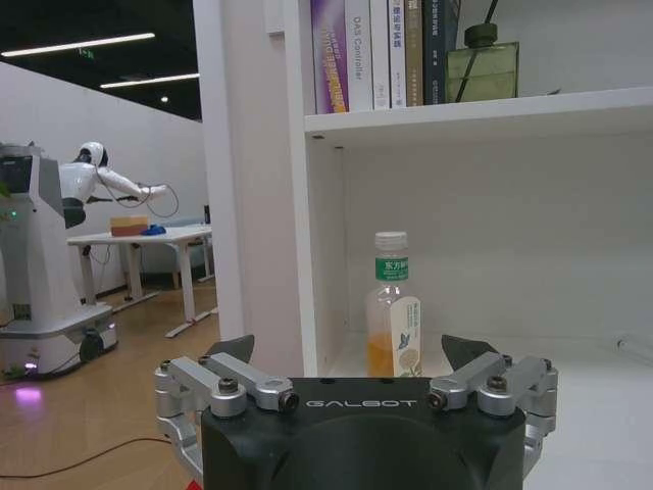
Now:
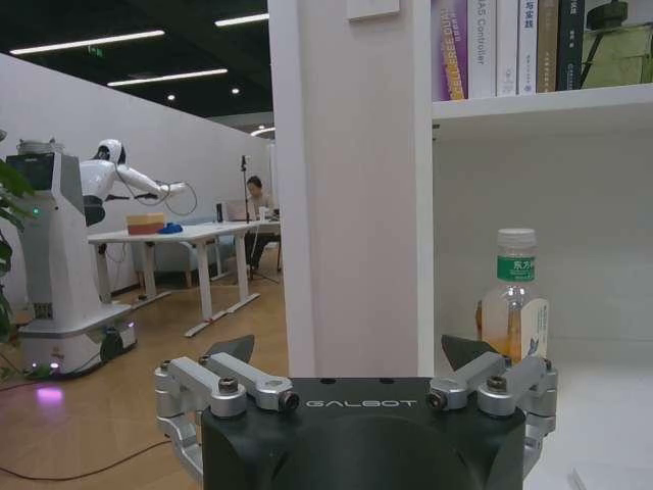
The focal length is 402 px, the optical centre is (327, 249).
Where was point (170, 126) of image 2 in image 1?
[159, 128]
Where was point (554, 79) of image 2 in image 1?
[421, 94]
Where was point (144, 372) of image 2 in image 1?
[124, 372]
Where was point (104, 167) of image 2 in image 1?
[84, 170]
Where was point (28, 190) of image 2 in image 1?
[3, 192]
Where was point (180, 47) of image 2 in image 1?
[170, 49]
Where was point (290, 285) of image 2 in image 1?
[221, 285]
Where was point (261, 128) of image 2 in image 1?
hidden
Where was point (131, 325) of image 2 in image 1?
[112, 326]
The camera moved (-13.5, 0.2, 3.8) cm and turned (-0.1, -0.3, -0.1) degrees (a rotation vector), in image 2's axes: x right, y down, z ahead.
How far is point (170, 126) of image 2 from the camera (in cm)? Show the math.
Same point in image 1: (159, 128)
Lens distortion: small
With the camera's turn undone = (159, 128) rotated by (0.1, 0.3, 0.1) degrees = (162, 127)
Shift in x = 162 - 170 = -8 px, too small to triangulate
Depth by eye ≈ 545.2 cm
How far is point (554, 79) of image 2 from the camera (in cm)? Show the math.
Same point in image 1: (421, 94)
Lens distortion: small
With the camera's turn undone = (421, 94) rotated by (0.1, 0.3, 0.1) degrees = (424, 93)
Shift in x = 424 - 554 = -130 px
Pixels from centre = 424 - 327 = 97 px
Depth = (focal length * move right - pixels from centre * move ahead) / shift = (402 * (-13.5) - 97 * 3.8) / (-130) = (-5427 - 368.6) / (-130) = -5795.6 / (-130) = 44.6 cm
